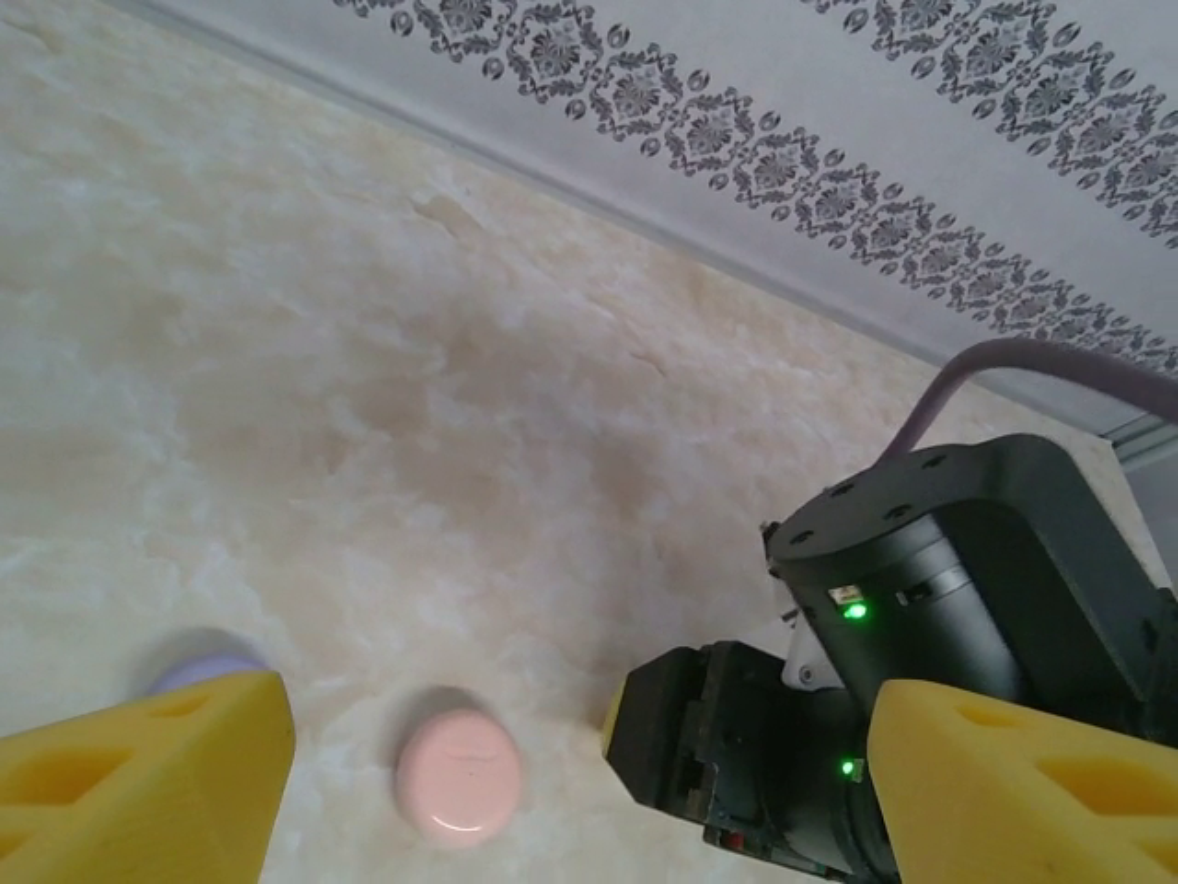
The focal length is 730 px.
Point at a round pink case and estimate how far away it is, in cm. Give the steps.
Location: (459, 772)
Opposite edges: (394, 778), (521, 778)
Span in the image = 521 - 394 = 127 px
Real span ≈ 4.9 cm
Distance = focal length * real span / span in the image = 730 * 4.9 / 127 = 28.2 cm
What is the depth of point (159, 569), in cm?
27.5
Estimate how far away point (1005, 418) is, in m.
0.67
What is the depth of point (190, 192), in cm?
35.9
